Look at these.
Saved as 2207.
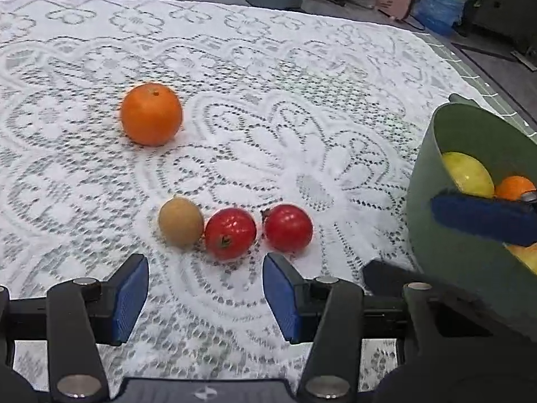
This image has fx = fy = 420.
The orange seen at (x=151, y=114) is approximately 1.7 inches in width.
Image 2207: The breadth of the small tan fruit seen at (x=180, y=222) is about 1.1 inches.
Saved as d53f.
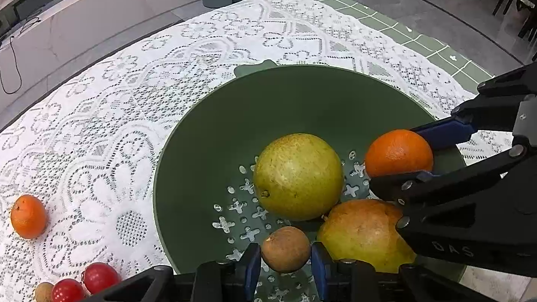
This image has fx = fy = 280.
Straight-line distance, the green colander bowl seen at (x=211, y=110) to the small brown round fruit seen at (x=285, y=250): 4.3 inches.
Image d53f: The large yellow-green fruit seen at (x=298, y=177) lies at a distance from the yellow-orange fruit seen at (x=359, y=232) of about 2.0 inches.
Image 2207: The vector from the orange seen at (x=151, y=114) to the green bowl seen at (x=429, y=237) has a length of 8.0 inches.
